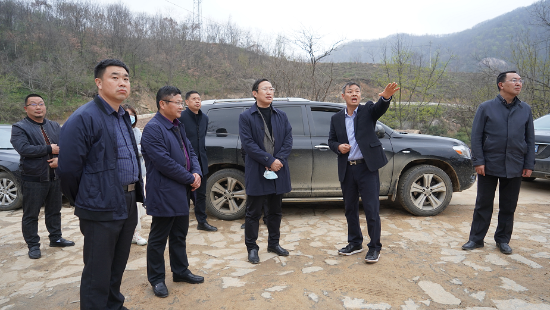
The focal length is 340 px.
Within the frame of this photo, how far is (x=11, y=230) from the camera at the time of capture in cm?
525

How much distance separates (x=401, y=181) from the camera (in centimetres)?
545

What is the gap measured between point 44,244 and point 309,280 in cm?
368

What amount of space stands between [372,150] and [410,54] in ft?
40.8

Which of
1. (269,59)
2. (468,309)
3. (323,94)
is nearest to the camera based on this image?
(468,309)

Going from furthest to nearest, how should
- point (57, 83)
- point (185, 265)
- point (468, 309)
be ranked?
1. point (57, 83)
2. point (185, 265)
3. point (468, 309)

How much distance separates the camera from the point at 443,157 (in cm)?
544

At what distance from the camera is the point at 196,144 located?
15.7 feet

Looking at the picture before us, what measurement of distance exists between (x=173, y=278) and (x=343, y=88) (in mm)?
2712

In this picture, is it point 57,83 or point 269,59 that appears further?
point 57,83

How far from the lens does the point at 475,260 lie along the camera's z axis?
12.2 feet

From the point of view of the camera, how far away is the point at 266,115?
13.0ft

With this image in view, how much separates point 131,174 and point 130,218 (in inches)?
13.6

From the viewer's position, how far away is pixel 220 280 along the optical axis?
3.34 meters

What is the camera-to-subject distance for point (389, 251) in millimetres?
4000

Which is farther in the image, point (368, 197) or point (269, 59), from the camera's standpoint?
point (269, 59)

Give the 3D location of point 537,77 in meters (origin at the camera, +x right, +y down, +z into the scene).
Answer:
(10.09, -3.00, 13.06)

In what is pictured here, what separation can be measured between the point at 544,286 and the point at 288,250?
253 centimetres

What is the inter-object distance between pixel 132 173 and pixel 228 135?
2.93m

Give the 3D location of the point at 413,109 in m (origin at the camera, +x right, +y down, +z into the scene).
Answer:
(6.05, -2.00, 14.78)

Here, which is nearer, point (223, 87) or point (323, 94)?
point (323, 94)

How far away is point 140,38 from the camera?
39.1 metres

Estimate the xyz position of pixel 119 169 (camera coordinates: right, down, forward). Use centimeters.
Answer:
(-113, 11, 248)
